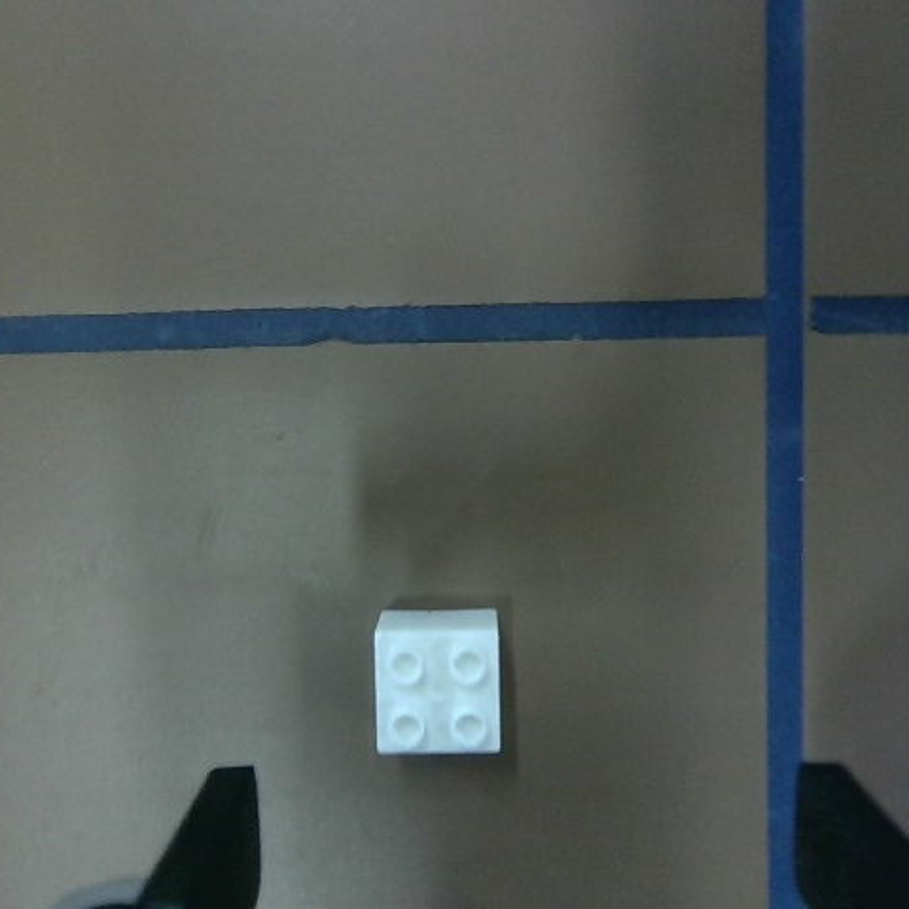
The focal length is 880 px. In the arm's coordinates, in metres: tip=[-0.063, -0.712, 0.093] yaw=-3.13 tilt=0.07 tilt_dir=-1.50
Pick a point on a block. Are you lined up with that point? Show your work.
Block: pixel (434, 654)
Spot straight below the gripper: (512, 653)
Error right in the picture ≈ -0.020 m
Error up in the picture ≈ 0.006 m
Picture right, in the arm's axes = (cos(yaw), sin(yaw)) = (cos(-3.13), sin(-3.13)) = (-1.000, -0.012)
Picture up, in the arm's axes = (-sin(yaw), cos(yaw)) = (0.012, -1.000)
Move = error right · picture right + error up · picture up = -0.020 · (-1.000, -0.012) + 0.006 · (0.012, -1.000) = (0.020, -0.006) m
Goal = tip + move = (-0.063, -0.712) + (0.020, -0.006) = (-0.043, -0.718) m
Distance to move = √(0.020² + (-0.006)²) = 0.021 m
Lined up (within 0.02 m)? 0.021 ≥ 0.02, so no
